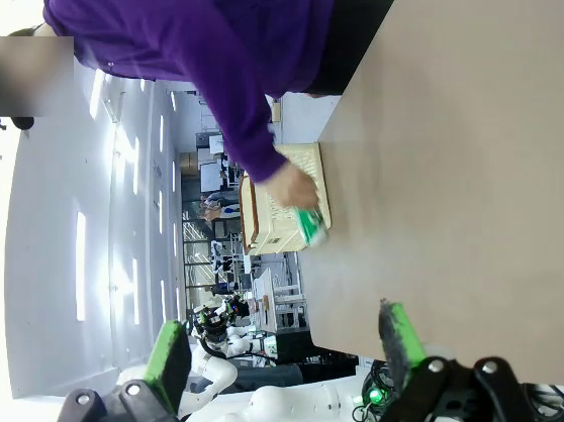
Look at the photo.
estimated depth of the spot at pixel (102, 360) (cm)	334
depth excess of the spot at pixel (182, 260) over the spot at pixel (9, 368) (cm)	356
camera-to-spot at pixel (123, 279) distance (cm)	446
depth at the spot at pixel (396, 229) (cm)	62
